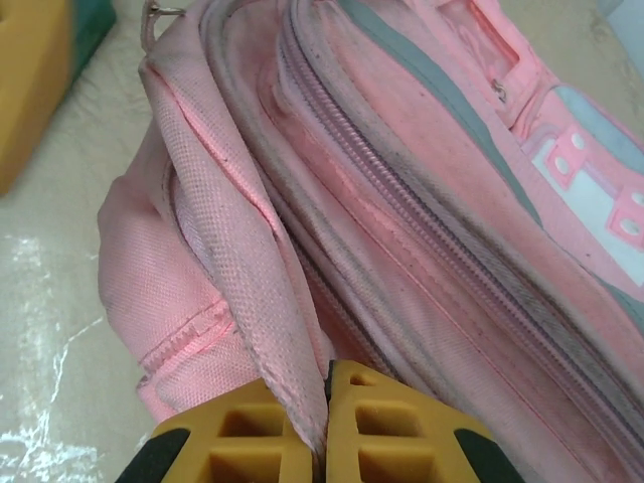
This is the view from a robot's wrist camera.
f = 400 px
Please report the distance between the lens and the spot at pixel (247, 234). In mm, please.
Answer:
About 74 millimeters
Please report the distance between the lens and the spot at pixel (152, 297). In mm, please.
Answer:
About 99 millimeters
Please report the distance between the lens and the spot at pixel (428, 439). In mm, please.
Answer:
About 60 millimeters
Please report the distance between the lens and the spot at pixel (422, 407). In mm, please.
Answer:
About 70 millimeters
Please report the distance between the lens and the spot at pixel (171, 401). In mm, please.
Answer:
About 96 millimeters
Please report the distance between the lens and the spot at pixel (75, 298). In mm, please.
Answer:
About 266 millimeters
